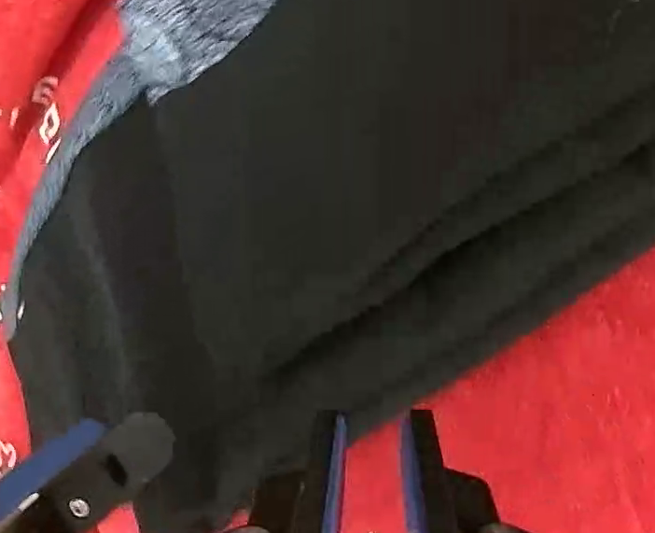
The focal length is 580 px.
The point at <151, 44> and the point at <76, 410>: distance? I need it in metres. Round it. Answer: 0.22
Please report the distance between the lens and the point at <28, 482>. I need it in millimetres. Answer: 184
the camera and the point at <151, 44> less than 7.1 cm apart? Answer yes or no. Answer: No
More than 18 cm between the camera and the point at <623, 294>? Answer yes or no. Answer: No
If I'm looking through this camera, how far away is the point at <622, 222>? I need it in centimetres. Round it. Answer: 11
